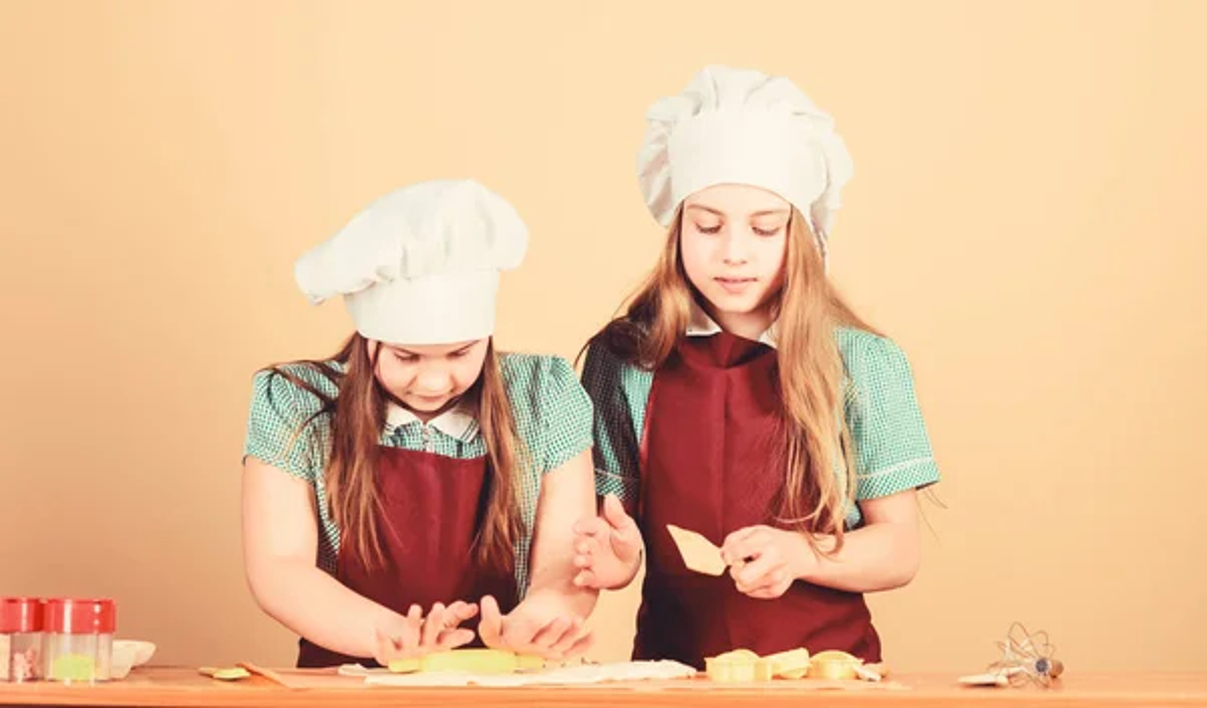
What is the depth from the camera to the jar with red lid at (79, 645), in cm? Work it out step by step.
Edge pixels: (79, 598), (79, 682)
Actual size parallel to the image plane ≈ 8.5 cm
Size in the image = 682 − 598 = 84 px
Focal length ≈ 2690 px
Distance = focal length × actual size / size in the image = 2690 × 8.5 / 84 = 272.2 cm
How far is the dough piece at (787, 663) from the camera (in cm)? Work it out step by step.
Edge pixels: (765, 659), (810, 659)
Actual size parallel to the image plane ≈ 4.6 cm
Size in the image = 810 − 765 = 45 px
Distance = focal length × actual size / size in the image = 2690 × 4.6 / 45 = 275.0 cm
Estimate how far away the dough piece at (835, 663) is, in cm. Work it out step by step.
Edge pixels: (810, 665), (862, 665)
Actual size parallel to the image plane ≈ 5.3 cm
Size in the image = 862 − 810 = 52 px
Distance = focal length × actual size / size in the image = 2690 × 5.3 / 52 = 274.2 cm
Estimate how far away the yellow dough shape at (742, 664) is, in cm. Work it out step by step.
Edge pixels: (705, 668), (770, 666)
Actual size parallel to the image plane ≈ 6.5 cm
Size in the image = √((770 − 705)² + (668 − 666)²) = 65 px
Distance = focal length × actual size / size in the image = 2690 × 6.5 / 65 = 269.0 cm
